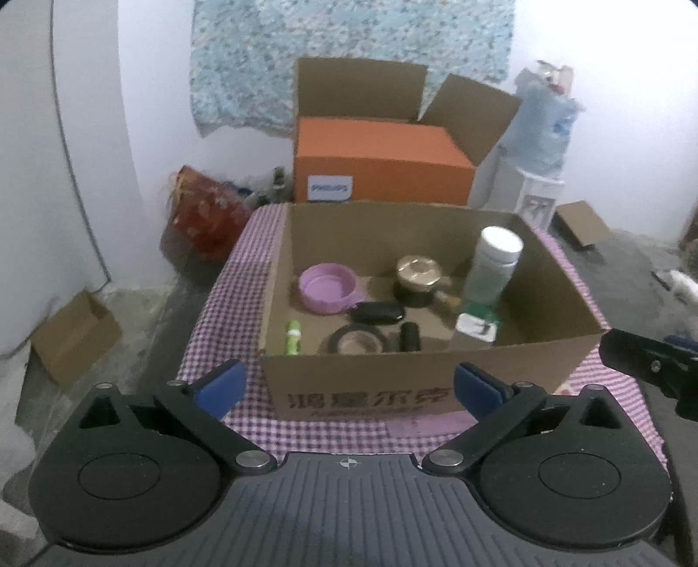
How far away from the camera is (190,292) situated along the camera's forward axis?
3.526 feet

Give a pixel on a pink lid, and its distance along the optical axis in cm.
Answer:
(327, 287), 41.3 cm

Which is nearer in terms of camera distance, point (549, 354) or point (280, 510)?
point (280, 510)

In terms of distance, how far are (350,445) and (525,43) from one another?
167.6 cm

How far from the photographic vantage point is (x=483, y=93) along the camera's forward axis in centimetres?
71.6

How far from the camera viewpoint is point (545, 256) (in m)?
0.337

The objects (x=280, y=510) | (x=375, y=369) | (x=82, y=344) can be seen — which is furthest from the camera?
(x=82, y=344)

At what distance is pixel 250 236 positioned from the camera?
513mm

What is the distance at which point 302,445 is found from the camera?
27.1cm

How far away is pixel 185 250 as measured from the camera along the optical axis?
1.187 meters

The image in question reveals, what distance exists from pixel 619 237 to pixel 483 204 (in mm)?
1173

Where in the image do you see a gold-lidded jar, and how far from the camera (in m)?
[417, 272], 0.392 m

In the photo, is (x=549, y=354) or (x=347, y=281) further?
(x=347, y=281)

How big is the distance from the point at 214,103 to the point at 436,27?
99.1cm

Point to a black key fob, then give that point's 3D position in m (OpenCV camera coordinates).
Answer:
[378,311], at (0.032, 0.027, 0.380)

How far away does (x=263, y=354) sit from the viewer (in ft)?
0.698

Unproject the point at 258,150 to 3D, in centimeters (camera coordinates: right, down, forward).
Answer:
(-41.4, -61.8, 134.7)

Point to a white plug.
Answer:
[475, 326]

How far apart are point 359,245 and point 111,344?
931 mm

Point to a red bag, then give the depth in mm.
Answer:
(201, 209), 940 mm

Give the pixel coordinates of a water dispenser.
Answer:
[540,131]

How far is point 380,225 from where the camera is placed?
39.8 centimetres

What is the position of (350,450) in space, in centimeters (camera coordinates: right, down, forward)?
(0.1, 14.6, 27.0)
